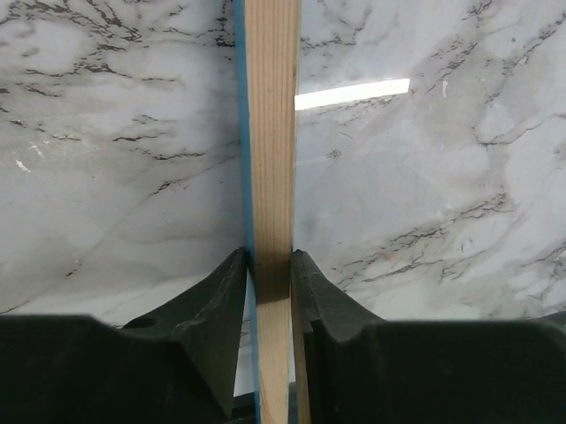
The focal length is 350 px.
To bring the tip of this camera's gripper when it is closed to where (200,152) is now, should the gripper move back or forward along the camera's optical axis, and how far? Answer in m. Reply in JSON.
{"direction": "back", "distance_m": 0.025}

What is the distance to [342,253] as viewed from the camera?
6.65 inches

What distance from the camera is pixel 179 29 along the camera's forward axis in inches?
4.05

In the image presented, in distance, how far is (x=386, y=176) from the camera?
5.97 inches

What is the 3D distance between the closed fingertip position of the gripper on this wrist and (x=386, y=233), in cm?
6.1

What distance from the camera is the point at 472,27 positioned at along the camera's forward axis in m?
0.13

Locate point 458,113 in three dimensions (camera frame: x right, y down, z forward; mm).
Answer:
(73, -43, 145)

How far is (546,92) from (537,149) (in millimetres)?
29

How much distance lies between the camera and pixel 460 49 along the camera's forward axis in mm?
130

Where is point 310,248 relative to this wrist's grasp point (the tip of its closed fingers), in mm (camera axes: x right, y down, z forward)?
(18, -4, 13)

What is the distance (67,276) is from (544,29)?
212 mm

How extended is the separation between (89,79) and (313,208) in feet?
0.31

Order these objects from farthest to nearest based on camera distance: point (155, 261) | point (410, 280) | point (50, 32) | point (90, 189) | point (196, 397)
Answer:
point (410, 280), point (155, 261), point (90, 189), point (50, 32), point (196, 397)

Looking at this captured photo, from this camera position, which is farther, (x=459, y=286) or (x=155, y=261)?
(x=459, y=286)

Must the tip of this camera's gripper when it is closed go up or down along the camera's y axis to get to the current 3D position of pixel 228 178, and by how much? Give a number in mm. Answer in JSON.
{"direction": "up", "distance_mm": 33}

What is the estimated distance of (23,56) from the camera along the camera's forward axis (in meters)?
0.10

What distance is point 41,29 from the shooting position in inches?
3.71

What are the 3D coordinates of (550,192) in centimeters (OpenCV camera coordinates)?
(14.5, -1.3, 18.7)

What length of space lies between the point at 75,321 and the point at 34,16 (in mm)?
99

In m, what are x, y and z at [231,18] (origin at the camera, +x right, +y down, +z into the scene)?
(-0.017, -0.061, 0.105)

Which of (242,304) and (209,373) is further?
(242,304)

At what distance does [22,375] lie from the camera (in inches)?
1.20

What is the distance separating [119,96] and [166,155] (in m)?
0.02

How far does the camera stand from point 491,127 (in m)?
0.15

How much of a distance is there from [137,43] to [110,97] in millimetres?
19

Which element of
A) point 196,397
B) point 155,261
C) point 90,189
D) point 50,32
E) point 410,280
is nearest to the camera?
point 196,397

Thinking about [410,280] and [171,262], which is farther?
[410,280]
